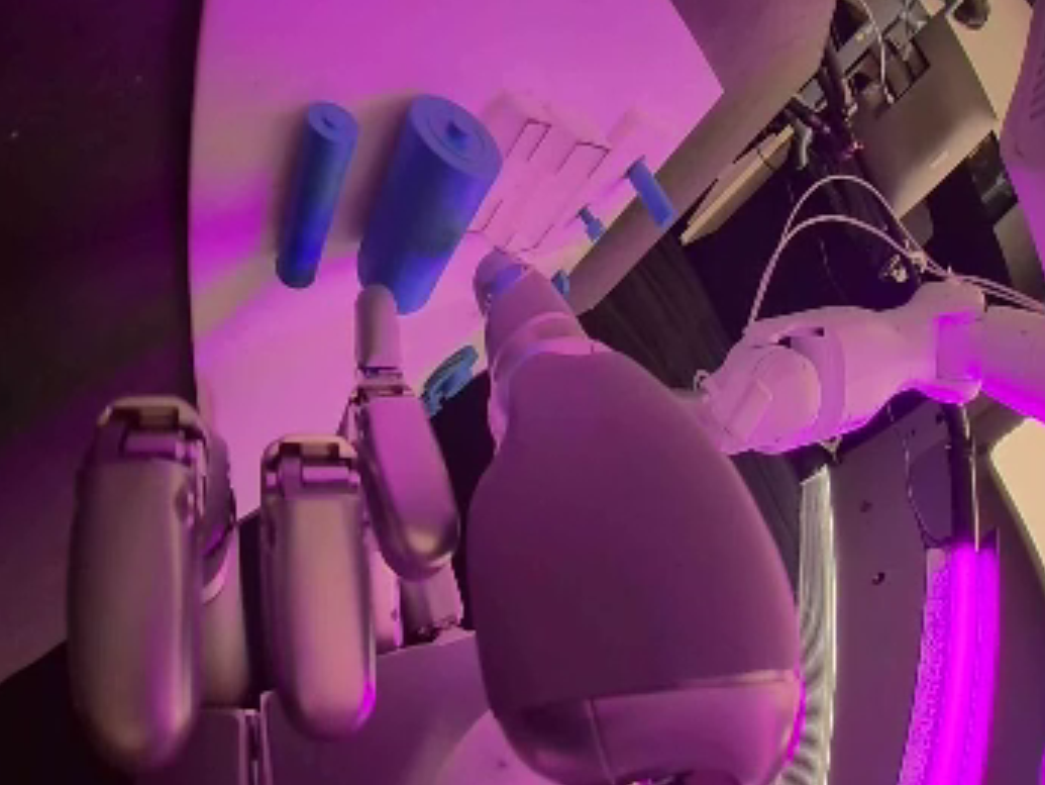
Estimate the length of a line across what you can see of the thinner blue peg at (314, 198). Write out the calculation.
Physical size ~ 4.7 cm
Edge pixels: (297, 286), (334, 105)
Size in the image = sqrt((334 - 297)**2 + (286 - 105)**2) = 185 px
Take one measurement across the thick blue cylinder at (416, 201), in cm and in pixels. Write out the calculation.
Physical size ~ 3.1 cm
Edge pixels: (380, 181), (467, 229)
Size in the image = sqrt((467 - 380)**2 + (229 - 181)**2) = 99 px
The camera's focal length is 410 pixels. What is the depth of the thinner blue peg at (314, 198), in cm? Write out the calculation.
Depth = focal length * physical size / size in the image = 410 * 4.7 / 185 = 10.4 cm
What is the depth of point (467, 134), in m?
0.11
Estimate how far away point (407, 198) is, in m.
0.12
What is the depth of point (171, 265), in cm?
10.1
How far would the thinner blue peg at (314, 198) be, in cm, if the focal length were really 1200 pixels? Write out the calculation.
Depth = focal length * physical size / size in the image = 1200 * 4.7 / 185 = 30.5 cm
